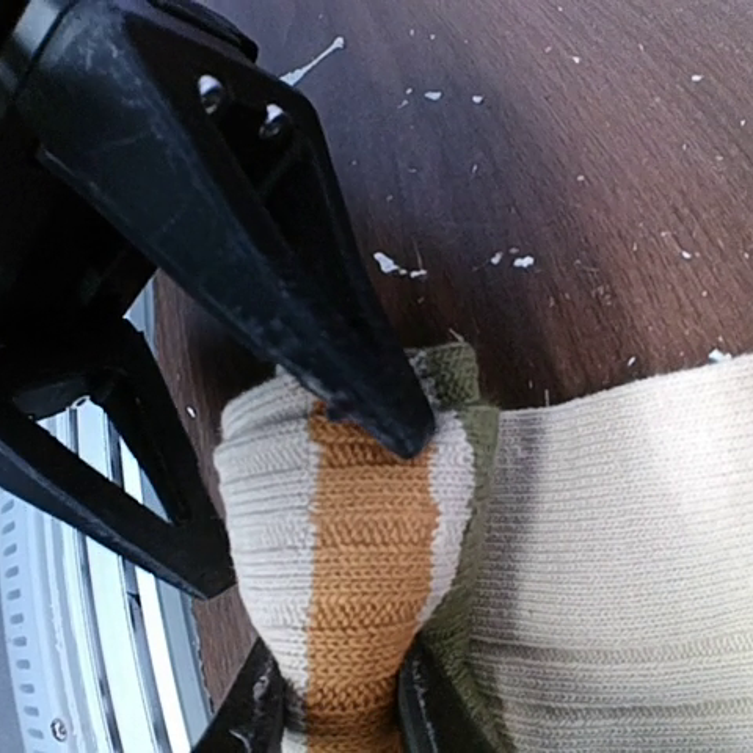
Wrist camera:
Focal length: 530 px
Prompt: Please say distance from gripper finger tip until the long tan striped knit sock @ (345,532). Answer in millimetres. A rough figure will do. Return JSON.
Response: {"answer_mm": 35}

